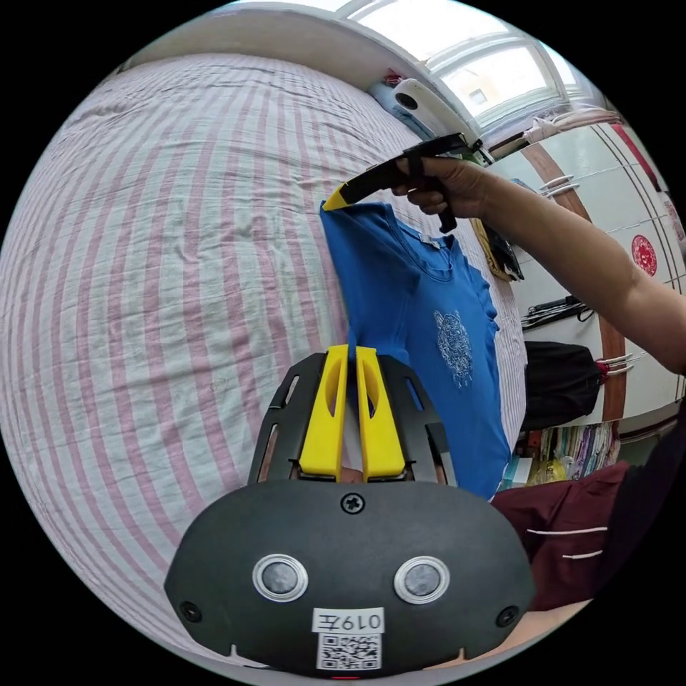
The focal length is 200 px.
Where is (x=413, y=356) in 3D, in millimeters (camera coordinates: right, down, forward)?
(116, 16, 332)

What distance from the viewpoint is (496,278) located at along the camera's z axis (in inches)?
35.14

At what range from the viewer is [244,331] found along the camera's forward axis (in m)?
0.20

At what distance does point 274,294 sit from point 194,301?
0.09 m

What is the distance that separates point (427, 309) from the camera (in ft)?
1.24

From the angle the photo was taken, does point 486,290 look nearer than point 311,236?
No

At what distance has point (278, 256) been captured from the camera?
9.42 inches

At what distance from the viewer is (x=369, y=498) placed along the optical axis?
4.8cm

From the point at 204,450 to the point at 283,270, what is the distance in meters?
0.23

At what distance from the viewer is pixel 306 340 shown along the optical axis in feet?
0.80

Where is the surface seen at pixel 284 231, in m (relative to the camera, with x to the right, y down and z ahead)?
(-0.088, -0.165, 0.250)

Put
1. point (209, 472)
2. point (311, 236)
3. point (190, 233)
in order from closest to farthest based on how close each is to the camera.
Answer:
1. point (209, 472)
2. point (190, 233)
3. point (311, 236)

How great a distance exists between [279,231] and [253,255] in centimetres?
6.1

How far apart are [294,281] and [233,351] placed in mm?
117

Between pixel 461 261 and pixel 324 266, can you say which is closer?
pixel 324 266

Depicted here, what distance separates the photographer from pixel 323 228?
0.959ft

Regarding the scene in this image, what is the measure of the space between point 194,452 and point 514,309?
1553 millimetres

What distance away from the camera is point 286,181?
0.26 m

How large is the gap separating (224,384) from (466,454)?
0.52m

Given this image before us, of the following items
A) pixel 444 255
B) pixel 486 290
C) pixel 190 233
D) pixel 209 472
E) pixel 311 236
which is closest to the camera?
pixel 209 472

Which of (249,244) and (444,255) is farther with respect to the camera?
(444,255)

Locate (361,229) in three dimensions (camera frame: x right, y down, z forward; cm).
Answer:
(2.7, -20.5, 31.6)

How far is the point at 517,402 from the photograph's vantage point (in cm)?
77.4
